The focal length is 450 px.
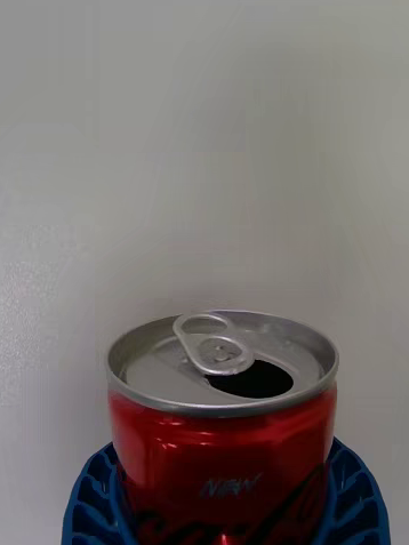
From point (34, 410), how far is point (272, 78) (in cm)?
12.8

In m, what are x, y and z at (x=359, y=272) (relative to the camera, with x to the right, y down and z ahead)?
(0.056, 0.000, 0.159)

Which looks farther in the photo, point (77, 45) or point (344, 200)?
point (344, 200)

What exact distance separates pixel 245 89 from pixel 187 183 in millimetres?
34

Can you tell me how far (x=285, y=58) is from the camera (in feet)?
0.474

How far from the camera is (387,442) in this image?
0.170m

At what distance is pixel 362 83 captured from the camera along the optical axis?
152mm

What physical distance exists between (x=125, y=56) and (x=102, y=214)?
0.046m

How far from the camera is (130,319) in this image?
0.142 m

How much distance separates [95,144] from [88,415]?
0.274ft

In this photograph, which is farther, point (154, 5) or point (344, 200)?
point (344, 200)

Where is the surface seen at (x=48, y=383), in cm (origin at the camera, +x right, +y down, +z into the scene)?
(-4.8, 3.4, 13.8)

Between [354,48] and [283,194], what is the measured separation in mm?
54

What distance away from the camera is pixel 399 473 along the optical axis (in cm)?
17.3

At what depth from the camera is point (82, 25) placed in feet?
0.428

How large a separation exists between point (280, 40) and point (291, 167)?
0.039m

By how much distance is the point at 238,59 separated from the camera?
0.141 m

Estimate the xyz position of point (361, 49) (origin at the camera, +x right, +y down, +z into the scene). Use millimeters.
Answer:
(52, -74, 150)

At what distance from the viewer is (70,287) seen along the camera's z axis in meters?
0.137

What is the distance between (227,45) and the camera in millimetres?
140

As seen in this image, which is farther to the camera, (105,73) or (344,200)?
(344,200)
